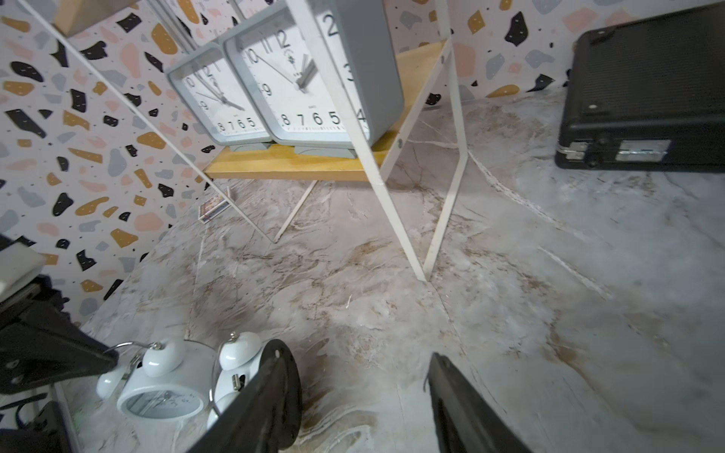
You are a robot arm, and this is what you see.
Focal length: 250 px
remaining gripper advance to the clock at (202, 77) (cm) = 25.2
side offset from the fingertips to the black case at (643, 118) (cm; use signs: + is left) = -27.0
the black case forward distance from tips along the approach axis (cm) = 19.7
the clock at (202, 77) left or right of hand = left
